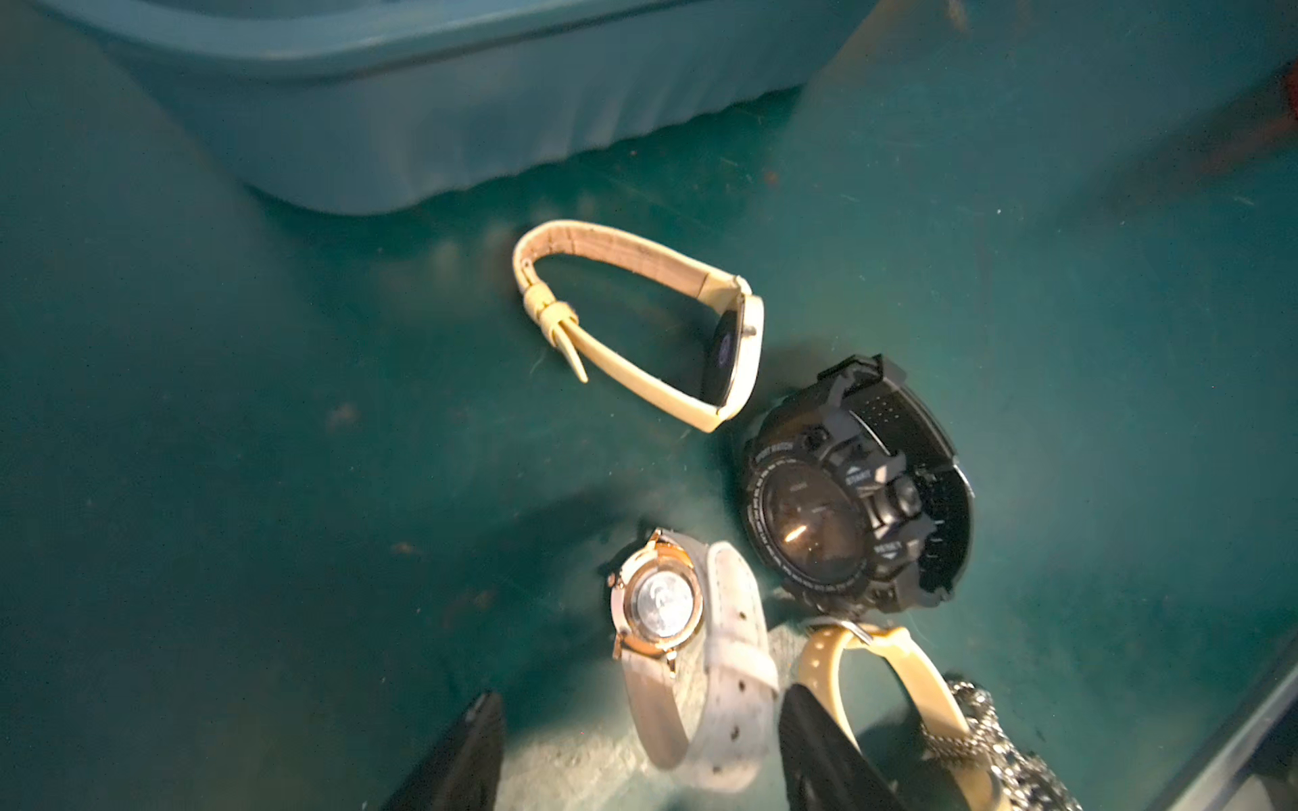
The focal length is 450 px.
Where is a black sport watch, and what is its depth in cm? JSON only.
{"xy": [858, 492], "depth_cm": 11.7}
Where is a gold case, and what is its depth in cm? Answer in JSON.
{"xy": [663, 605], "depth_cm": 13.6}
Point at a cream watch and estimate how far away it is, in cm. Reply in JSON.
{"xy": [632, 316], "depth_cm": 15.0}
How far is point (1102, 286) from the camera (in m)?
0.211
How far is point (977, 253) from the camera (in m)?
0.193
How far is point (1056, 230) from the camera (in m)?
0.207
